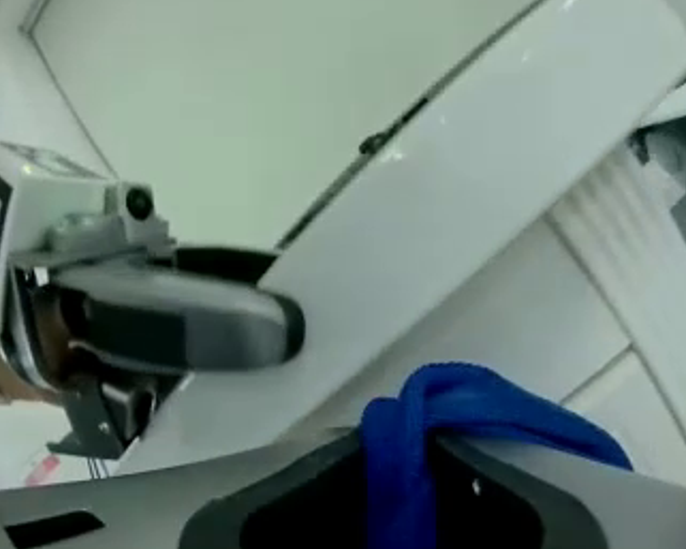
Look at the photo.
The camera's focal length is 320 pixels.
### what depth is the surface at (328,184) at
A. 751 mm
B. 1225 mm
A

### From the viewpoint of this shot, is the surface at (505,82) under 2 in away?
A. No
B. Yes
A

